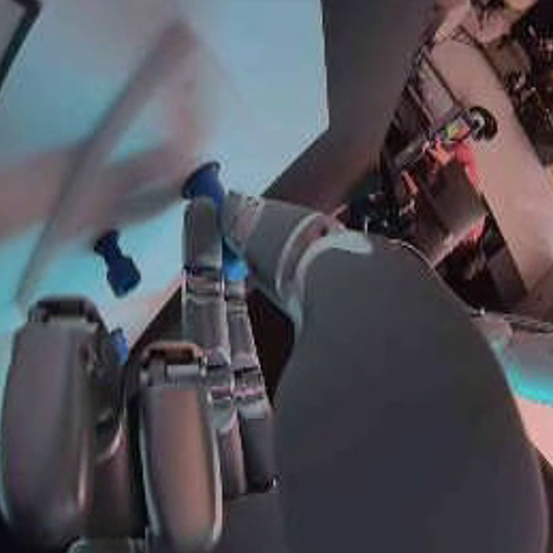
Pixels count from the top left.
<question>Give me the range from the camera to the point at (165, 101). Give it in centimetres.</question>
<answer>It's 8.8 centimetres away.</answer>
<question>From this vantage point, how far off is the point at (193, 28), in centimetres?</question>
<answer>I'd estimate 7.5 centimetres.</answer>
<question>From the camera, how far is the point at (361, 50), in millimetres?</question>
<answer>About 159 millimetres.</answer>
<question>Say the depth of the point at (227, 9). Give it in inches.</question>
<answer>Roughly 3.1 inches from the viewpoint.</answer>
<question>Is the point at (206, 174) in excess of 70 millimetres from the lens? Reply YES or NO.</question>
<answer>YES</answer>
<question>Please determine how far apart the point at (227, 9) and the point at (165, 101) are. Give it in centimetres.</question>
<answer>Around 3.1 centimetres, point to point.</answer>
